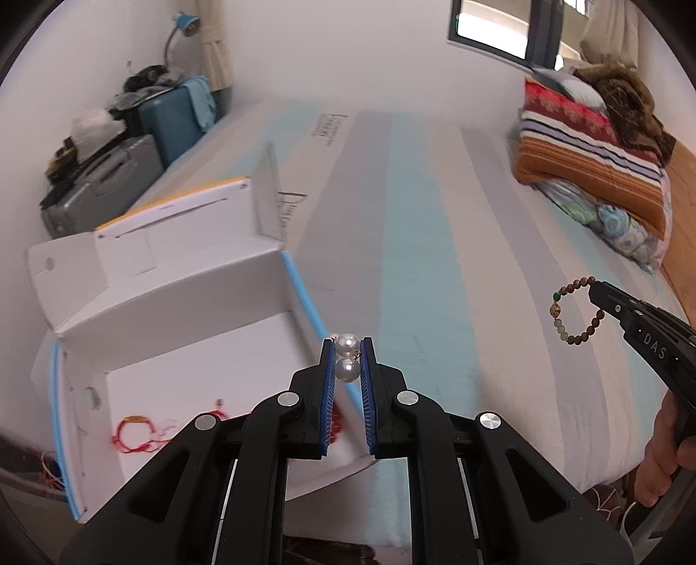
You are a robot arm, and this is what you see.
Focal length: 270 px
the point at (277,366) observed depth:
12.4 inches
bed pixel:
(413,217)
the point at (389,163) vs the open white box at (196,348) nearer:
The open white box at (196,348)
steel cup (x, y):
No steel cup in view
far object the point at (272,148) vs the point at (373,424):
The point at (272,148)
